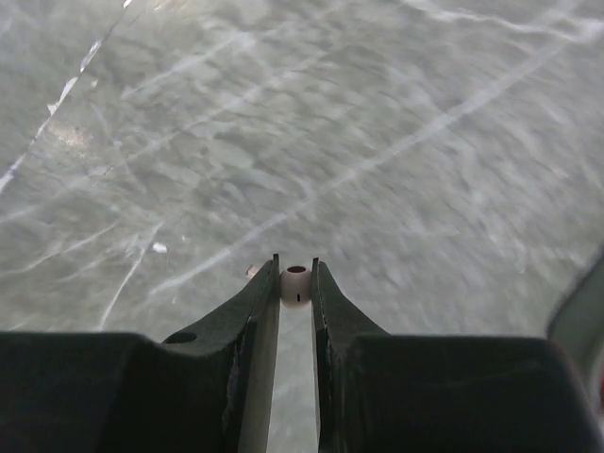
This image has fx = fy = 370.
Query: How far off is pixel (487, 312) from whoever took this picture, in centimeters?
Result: 32.7 centimeters
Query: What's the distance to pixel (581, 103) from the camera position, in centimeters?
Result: 28.0 centimeters
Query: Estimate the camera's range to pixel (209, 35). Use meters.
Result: 0.197 meters
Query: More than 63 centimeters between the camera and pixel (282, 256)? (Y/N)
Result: N
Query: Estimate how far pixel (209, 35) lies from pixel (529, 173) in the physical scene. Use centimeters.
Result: 25.2 centimeters
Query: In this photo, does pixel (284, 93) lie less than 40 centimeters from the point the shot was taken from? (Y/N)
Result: Y
